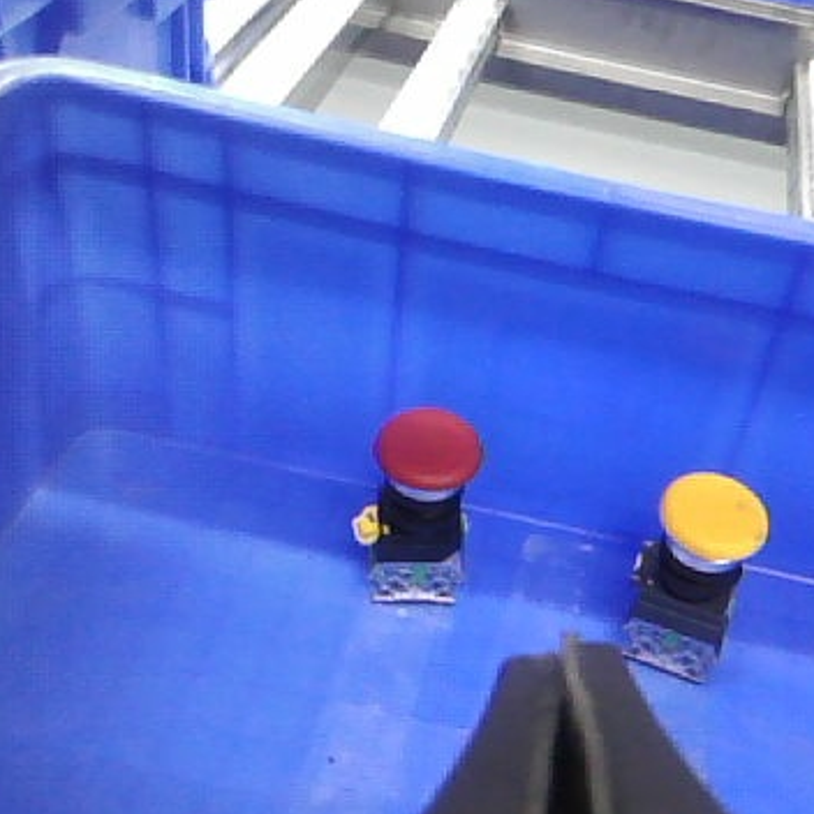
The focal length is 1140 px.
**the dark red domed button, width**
It's about 0.04 meters across.

